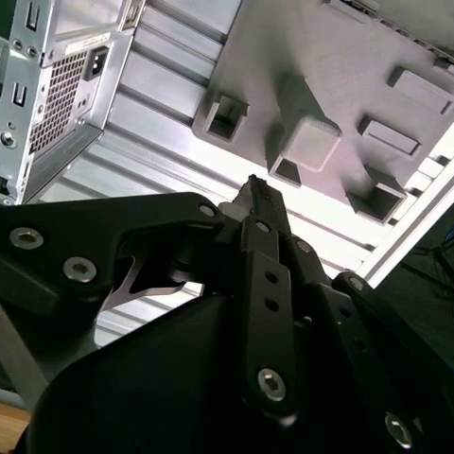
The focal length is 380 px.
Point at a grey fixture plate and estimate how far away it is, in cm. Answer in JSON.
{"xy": [350, 61], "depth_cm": 31.9}
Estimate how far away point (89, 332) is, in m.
0.077
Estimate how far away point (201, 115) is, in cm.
35.2
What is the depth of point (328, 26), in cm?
30.7
